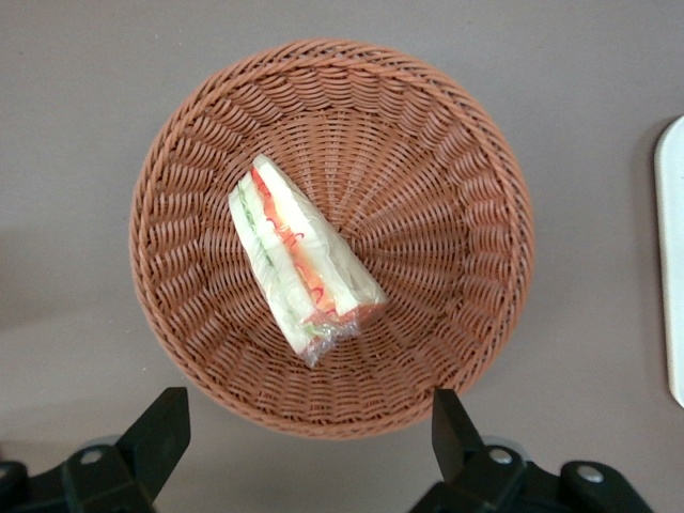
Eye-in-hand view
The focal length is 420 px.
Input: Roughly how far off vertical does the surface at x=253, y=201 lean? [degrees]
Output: About 42°
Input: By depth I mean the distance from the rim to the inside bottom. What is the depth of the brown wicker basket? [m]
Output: About 0.046 m
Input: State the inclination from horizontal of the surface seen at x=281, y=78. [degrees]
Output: About 67°
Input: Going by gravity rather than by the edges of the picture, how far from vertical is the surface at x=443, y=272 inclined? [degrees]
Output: About 86°
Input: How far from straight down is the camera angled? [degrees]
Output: About 11°
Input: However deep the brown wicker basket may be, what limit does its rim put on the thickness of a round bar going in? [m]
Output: About 0.273 m
